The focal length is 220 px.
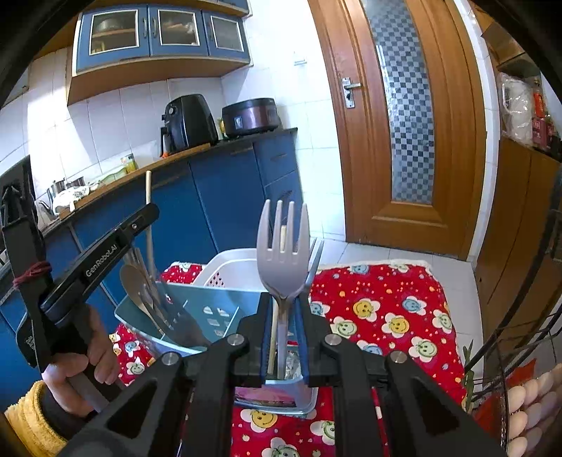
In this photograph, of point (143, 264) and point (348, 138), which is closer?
point (143, 264)

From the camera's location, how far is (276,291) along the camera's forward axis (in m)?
0.11

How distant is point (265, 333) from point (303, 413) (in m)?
0.17

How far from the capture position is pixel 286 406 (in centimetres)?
16.8

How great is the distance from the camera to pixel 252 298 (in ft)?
0.57

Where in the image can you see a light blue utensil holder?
(197, 309)

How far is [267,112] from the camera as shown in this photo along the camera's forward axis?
3.297 ft

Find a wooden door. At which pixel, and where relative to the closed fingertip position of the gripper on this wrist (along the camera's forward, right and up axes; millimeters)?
(411, 116), offset (687, 666, 694)

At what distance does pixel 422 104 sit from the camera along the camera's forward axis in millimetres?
745

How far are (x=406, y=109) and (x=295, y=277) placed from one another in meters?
1.18

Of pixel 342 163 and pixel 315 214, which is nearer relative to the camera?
pixel 342 163

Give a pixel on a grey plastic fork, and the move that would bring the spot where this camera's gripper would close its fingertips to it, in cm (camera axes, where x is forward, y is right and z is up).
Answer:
(283, 253), offset (-1.8, 0.0, 3.2)

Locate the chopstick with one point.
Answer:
[148,190]

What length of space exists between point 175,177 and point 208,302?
61.7cm

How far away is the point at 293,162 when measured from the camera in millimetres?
1281

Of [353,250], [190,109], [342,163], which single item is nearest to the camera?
[190,109]

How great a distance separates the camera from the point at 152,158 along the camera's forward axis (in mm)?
967

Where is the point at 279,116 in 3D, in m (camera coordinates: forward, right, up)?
(1.204, -0.013, 0.817)

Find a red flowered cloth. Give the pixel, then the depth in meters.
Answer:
(386,309), 0.272 meters

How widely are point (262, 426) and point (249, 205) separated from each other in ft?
3.06

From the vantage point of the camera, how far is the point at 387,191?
43.53 inches

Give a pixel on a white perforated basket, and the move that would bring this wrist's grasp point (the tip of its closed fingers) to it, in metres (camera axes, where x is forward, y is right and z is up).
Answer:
[225, 267], offset (0.203, -0.091, -0.001)

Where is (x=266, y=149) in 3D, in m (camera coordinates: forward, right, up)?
(1.037, -0.081, 0.488)
